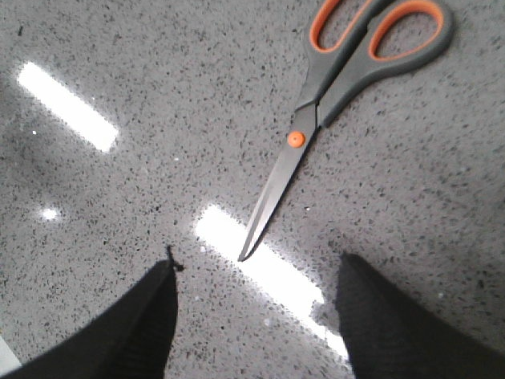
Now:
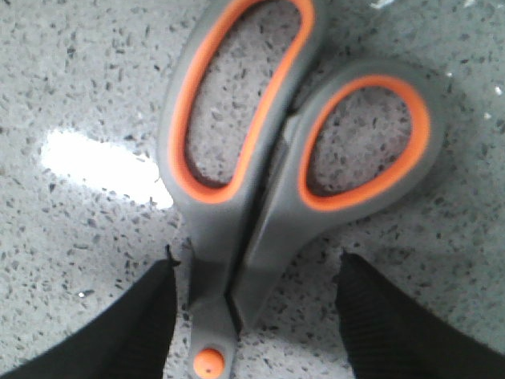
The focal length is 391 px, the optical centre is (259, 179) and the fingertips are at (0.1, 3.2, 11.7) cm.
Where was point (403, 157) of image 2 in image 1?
[430, 38]
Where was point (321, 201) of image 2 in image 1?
[379, 57]
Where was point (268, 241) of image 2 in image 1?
[345, 75]
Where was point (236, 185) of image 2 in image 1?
[337, 45]
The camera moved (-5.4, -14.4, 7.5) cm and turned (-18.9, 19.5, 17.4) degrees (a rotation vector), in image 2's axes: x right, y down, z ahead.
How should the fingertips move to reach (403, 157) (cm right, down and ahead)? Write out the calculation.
In image 1: (430, 38)
Lens distortion: small
With the camera's turn undone = (430, 38) rotated by (18.9, -19.5, -17.4) degrees = (231, -149)
Parallax in y = -149 - 157 = -306 px
Pixels from centre = -149 - 179 = -328 px
Depth = (focal length × move down - pixels from centre × move ahead) / parallax = (391 × (-14.4) - (-328) × 7.5) / (-306) = (-5630.4 - (-2460)) / (-306) = -3170.4 / (-306) = 10.4 cm
Right of the camera = (x - centre x) × depth / focal length = (403 - 259) × 10.4 / 391 = 3.8 cm
Down from the camera = (y - centre y) × depth / focal length = (157 - 179) × 10.4 / 391 = -0.6 cm
Offset = (right, down, depth) - fingertips = (3.8, -0.6, 10.4) - (0.1, 3.2, 11.7) = (3.7, -3.8, -1.3) cm
If I closed now, would that point be between the fingertips? no
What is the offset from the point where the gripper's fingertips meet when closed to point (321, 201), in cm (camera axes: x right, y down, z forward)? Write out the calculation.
In image 1: (379, 57)
Lens distortion: small
With the camera's turn undone = (379, 57) rotated by (18.9, -19.5, -17.4) degrees = (183, -116)
Parallax in y = -116 - 201 = -317 px
Pixels from centre = -116 - 179 = -295 px
Depth = (focal length × move down - pixels from centre × move ahead) / parallax = (391 × (-14.4) - (-295) × 7.5) / (-317) = (-5630.4 - (-2212.5)) / (-317) = -3417.9 / (-317) = 10.8 cm
Right of the camera = (x - centre x) × depth / focal length = (321 - 259) × 10.8 / 391 = 1.7 cm
Down from the camera = (y - centre y) × depth / focal length = (201 - 179) × 10.8 / 391 = 0.6 cm
Offset = (right, down, depth) - fingertips = (1.7, 0.6, 10.8) - (0.1, 3.2, 11.7) = (1.6, -2.6, -0.9) cm
If I closed now, would that point be between the fingertips? no
